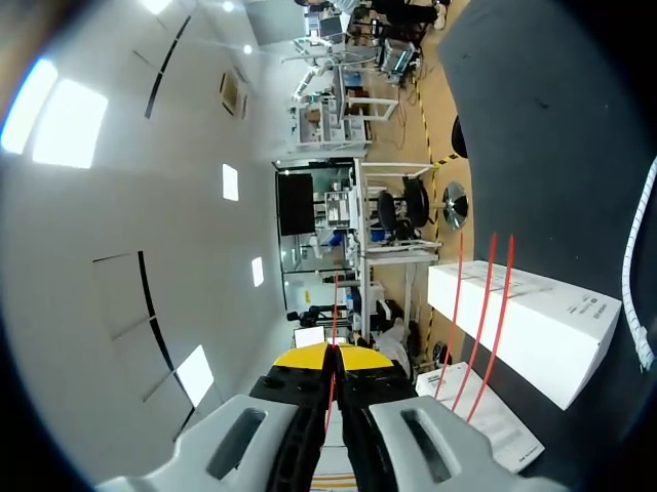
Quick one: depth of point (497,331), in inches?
Depth: 6.0 in.
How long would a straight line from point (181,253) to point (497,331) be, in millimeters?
It's about 2597 mm.
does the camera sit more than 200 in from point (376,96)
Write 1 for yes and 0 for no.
0
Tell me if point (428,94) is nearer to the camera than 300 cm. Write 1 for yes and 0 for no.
1
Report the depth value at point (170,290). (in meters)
1.734 m, roughly.
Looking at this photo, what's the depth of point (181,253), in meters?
The camera is 1.971 m from point (181,253).
